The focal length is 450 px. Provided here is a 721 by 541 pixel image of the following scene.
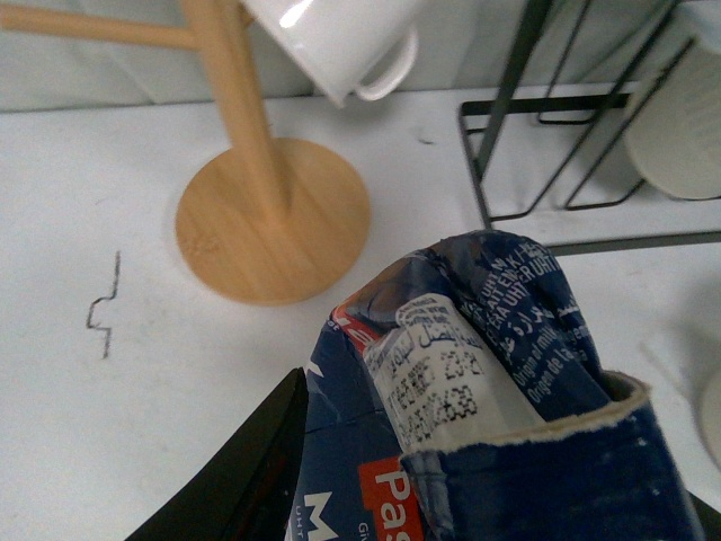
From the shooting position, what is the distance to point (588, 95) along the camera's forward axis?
345 millimetres

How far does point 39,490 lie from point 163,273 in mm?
132

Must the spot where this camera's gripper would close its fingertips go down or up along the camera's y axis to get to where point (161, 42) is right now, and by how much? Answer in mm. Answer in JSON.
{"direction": "up", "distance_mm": 109}

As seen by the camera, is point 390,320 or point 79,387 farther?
point 79,387

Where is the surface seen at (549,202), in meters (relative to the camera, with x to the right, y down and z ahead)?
(0.129, -0.052, 0.307)

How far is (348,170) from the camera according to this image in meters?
0.31

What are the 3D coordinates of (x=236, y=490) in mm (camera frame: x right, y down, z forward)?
(-18, 30, 64)

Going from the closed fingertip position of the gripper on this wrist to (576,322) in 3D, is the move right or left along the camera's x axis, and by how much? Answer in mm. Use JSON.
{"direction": "right", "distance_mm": 20}

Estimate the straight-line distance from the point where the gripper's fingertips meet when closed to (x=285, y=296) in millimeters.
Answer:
174

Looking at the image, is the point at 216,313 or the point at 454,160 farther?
the point at 454,160

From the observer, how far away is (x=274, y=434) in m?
0.07

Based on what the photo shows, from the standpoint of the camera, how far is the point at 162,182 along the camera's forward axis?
318 millimetres

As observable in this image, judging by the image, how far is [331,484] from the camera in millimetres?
94

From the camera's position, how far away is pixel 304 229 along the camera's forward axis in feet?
0.94

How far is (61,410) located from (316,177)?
204 mm

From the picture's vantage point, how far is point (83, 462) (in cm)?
23.6

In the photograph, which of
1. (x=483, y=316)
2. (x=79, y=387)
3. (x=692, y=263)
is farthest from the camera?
(x=692, y=263)

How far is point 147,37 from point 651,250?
12.24 inches

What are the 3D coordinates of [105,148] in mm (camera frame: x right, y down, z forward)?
(-189, -96, 331)

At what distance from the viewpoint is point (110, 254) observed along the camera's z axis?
292mm

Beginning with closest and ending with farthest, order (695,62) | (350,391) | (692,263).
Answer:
(350,391) < (695,62) < (692,263)

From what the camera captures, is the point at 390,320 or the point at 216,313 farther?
the point at 216,313

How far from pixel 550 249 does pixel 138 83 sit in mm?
304

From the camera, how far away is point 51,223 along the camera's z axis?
0.30 m

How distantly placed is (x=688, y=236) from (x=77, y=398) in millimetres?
396

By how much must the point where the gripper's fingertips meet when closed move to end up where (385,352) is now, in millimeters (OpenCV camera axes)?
(-5, -10, -32)

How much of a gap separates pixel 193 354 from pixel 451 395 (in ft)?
0.77
